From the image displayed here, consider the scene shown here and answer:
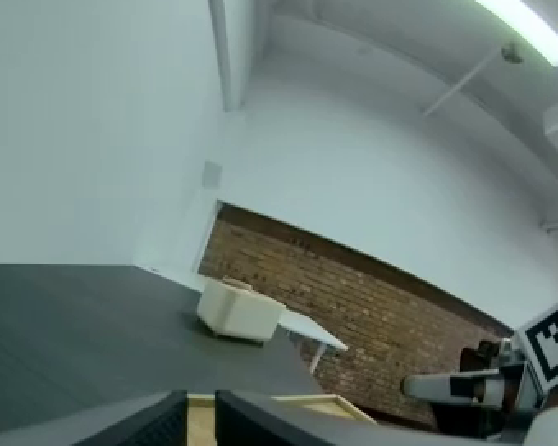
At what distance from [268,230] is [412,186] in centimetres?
136.1

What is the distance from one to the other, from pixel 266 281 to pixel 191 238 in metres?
0.73

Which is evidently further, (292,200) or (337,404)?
(292,200)

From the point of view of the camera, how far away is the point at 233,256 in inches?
81.22

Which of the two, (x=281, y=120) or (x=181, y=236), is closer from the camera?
(x=181, y=236)

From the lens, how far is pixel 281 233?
2.17 meters

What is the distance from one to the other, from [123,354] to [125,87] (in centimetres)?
77.6

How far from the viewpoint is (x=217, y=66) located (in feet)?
4.74

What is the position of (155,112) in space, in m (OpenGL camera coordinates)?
(-0.457, 0.463, -0.890)

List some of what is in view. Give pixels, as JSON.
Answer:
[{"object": "box", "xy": [324, 407]}]

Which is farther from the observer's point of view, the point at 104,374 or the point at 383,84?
the point at 383,84

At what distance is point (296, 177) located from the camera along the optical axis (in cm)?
212.5

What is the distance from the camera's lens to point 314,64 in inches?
93.40

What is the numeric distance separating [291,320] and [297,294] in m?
0.73

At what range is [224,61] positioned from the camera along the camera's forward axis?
1442 mm

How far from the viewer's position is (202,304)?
0.58 m

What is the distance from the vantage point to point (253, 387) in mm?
354

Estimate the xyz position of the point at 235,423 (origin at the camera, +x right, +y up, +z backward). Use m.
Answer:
(-0.012, -0.074, -0.072)
